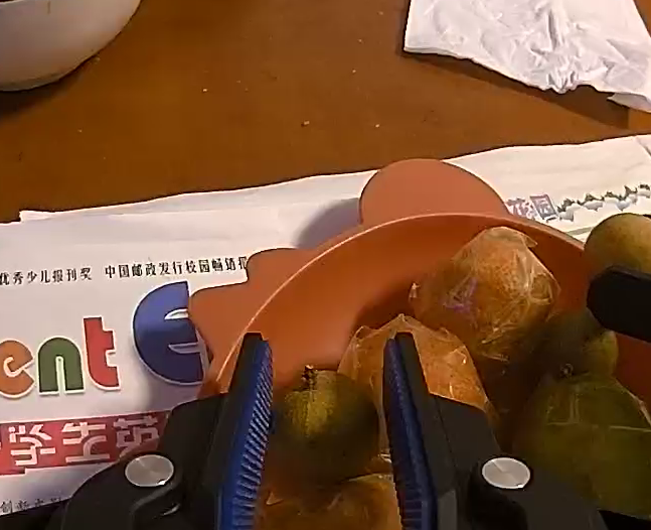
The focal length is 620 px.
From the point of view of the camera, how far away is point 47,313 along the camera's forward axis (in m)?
0.159

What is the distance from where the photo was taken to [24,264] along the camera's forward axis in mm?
164

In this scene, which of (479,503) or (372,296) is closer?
(479,503)

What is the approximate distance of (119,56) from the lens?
0.231 metres

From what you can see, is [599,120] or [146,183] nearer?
[146,183]

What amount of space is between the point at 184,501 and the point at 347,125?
180mm

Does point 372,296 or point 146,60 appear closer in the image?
point 372,296

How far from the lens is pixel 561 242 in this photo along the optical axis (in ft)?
0.604

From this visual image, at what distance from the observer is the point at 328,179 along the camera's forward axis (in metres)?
0.215

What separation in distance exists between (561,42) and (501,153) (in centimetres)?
10.5

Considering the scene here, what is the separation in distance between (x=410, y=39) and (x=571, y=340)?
171 mm

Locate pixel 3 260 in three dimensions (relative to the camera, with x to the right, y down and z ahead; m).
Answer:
(-0.093, 0.000, 0.162)

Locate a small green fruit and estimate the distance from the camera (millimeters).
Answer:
[325,419], 122 millimeters

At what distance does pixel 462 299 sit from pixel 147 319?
0.085 metres

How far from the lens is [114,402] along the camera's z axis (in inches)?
6.00

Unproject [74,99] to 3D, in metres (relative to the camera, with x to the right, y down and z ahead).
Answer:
(-0.094, -0.060, 0.213)

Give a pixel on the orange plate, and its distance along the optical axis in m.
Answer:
(284, 289), 0.155 m

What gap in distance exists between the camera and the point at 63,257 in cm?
16.9

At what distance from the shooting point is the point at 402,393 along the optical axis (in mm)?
104
